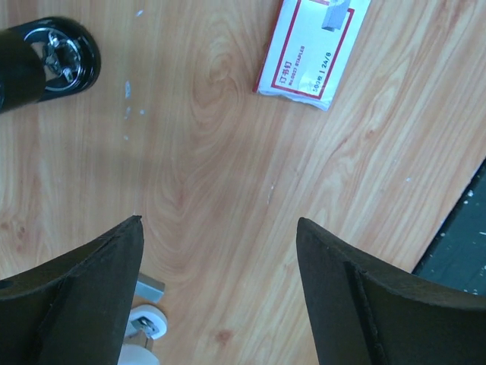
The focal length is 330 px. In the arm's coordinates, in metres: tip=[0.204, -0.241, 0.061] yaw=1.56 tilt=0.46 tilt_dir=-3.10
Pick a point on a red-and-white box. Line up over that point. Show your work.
Red-and-white box: pixel (311, 46)
Going straight down, the gripper lands at: (221, 177)
Error right in the image ≈ 0.042 m
Error up in the image ≈ 0.074 m
Image right, in the arm's axes = (cos(yaw), sin(yaw)) = (cos(1.56), sin(1.56)) = (0.011, 1.000)
Image up, in the arm's axes = (-sin(yaw), cos(yaw)) = (-1.000, 0.011)
Move = error right * image right + error up * image up = 0.042 * (0.011, 1.000) + 0.074 * (-1.000, 0.011) = (-0.074, 0.043) m
New position = tip + move = (0.204, -0.241) + (-0.074, 0.043) = (0.130, -0.198) m
Length of the move = sqrt((-0.074)^2 + 0.043^2) = 0.086 m
Lined up to begin with (within 0.02 m)? 0.086 >= 0.02, so no
